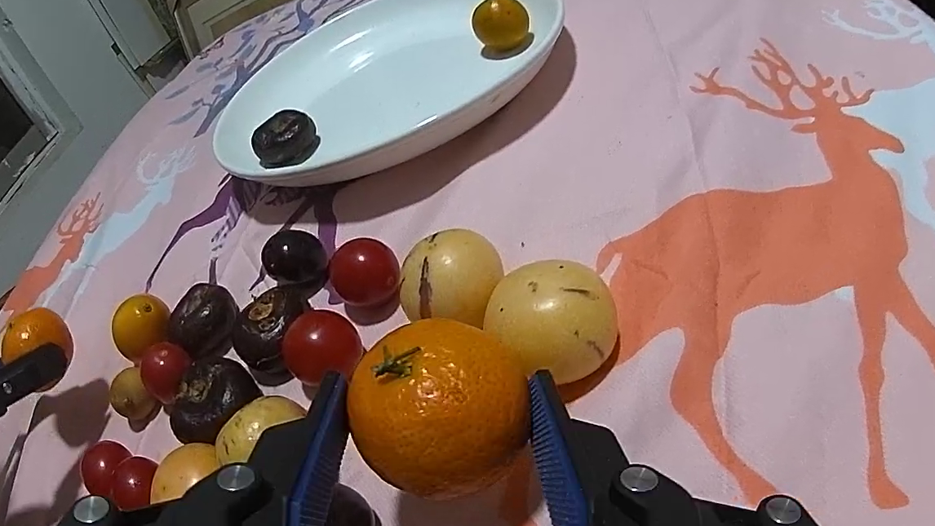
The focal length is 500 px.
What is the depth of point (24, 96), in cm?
109.2
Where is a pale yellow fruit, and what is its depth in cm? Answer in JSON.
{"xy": [551, 310], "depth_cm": 14.5}
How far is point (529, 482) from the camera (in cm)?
13.8
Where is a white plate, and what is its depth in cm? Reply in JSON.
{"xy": [397, 74], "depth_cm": 35.0}
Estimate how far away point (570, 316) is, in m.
0.14
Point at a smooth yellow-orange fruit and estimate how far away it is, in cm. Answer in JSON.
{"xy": [438, 394], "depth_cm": 10.3}
